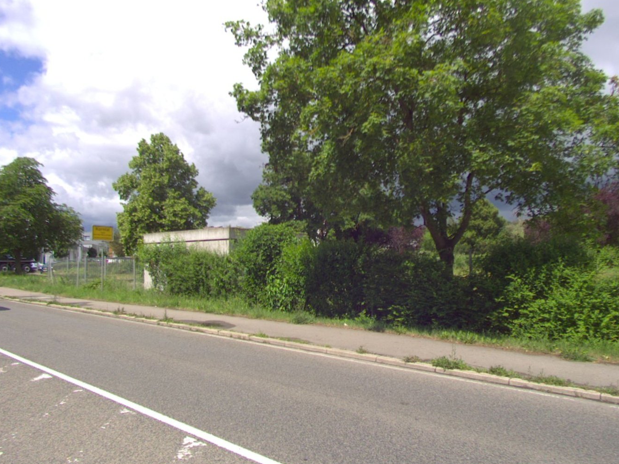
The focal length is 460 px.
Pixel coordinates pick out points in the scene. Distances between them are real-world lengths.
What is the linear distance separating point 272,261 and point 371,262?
3.72 m

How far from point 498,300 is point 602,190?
3970 millimetres

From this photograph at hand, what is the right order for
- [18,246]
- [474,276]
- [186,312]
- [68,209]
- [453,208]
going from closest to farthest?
[474,276], [453,208], [186,312], [18,246], [68,209]

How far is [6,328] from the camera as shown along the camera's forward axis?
1033 cm

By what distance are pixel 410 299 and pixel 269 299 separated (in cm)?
496

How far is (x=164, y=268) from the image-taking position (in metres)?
17.8

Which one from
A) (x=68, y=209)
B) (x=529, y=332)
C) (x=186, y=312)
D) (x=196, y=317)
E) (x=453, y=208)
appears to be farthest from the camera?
(x=68, y=209)

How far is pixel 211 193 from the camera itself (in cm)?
4021

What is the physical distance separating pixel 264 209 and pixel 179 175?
7.82m

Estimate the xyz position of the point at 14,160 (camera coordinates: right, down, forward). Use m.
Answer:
(-26.27, -6.15, 40.63)

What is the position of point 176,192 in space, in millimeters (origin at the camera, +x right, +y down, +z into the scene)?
(-11211, -3194, 38954)

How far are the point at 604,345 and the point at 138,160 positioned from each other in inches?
1445

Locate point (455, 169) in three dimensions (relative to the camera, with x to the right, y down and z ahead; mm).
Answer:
(2685, -1103, 8695)

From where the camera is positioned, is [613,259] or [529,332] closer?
[613,259]

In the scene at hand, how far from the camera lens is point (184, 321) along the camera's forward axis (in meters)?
11.7

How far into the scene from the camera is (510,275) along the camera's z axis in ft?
31.9

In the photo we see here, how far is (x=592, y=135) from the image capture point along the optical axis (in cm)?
995

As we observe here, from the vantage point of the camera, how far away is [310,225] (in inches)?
1507

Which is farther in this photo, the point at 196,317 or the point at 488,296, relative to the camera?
the point at 196,317

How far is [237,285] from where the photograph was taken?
51.0 ft

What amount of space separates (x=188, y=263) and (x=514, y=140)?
12.1 m

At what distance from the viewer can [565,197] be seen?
1152 centimetres

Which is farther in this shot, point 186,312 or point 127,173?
point 127,173
